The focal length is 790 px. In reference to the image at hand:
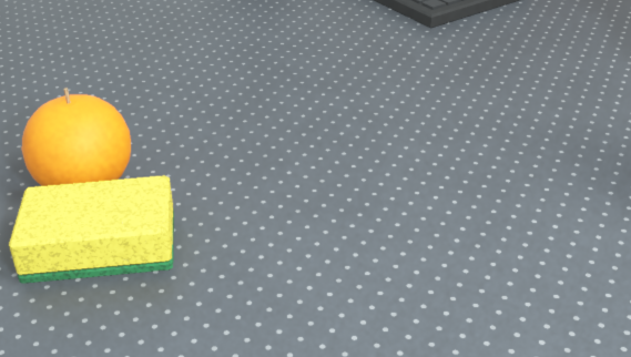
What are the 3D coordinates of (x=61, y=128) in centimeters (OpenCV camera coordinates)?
(-16.0, -3.2, 49.0)

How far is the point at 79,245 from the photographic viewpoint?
448 mm

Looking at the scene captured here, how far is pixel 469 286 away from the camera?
45.4 cm

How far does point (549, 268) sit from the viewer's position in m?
0.467

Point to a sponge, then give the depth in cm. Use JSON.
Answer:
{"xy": [93, 230], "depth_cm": 45.1}

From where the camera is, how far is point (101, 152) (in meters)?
0.498

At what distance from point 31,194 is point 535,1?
0.543 m

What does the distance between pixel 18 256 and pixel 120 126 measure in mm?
112

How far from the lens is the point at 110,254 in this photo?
45.4cm

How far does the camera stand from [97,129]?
0.497m

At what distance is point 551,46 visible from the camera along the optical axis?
71.6 centimetres

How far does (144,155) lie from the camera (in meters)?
0.573

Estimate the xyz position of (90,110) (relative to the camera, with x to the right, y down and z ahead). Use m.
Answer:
(-0.145, -0.044, 0.502)
